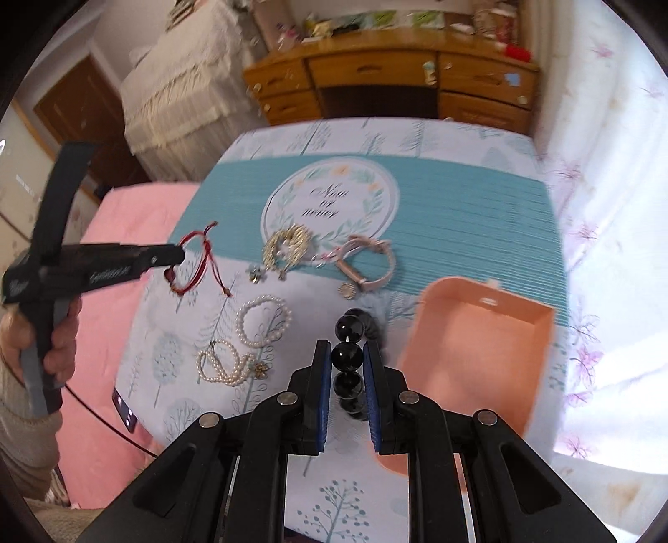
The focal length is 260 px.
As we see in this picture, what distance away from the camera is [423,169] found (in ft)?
1.133

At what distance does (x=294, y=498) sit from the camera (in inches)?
8.01

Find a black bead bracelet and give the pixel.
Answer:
(349, 355)

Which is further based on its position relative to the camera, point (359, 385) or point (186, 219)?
point (186, 219)

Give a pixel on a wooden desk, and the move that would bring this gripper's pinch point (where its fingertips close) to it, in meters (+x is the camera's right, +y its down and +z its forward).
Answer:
[397, 84], offset (0.189, -0.773, 0.569)

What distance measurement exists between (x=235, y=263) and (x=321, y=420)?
1.077ft

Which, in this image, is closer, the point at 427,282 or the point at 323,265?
the point at 427,282

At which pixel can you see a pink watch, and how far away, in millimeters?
[372, 263], 298 millimeters

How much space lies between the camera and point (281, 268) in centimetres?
32.6

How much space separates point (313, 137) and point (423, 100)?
58.7cm

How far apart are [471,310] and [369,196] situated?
20.6 centimetres

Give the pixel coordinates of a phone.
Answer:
[125,412]

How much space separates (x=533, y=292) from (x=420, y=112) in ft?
2.836

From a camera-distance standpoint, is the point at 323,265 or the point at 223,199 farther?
the point at 223,199

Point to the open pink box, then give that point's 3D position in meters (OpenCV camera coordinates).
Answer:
(480, 355), at (0.136, 0.068, 0.224)

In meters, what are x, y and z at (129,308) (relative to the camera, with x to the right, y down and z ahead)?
(-0.674, 0.066, 0.587)

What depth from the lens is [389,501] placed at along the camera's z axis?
18.5 centimetres

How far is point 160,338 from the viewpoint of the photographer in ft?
1.097

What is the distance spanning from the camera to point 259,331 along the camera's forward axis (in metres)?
0.297

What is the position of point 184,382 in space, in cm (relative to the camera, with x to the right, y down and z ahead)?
(-22.7, 13.4, 29.2)

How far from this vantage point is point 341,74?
0.730 m

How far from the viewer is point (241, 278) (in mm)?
337

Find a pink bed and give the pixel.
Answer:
(113,334)
